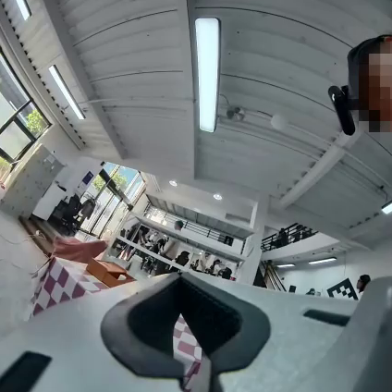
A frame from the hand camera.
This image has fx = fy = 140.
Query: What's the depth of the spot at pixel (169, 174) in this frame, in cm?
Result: Its depth is about 312.7 cm.
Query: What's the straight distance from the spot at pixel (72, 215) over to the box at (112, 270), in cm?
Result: The distance is about 442.2 cm.
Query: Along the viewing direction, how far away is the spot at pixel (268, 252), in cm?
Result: Close to 609.3 cm.
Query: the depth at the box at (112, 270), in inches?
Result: Estimated at 26.0 in.
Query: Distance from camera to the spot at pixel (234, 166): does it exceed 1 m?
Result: Yes.
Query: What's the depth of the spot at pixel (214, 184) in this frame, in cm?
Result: It's roughly 294.0 cm from the lens.
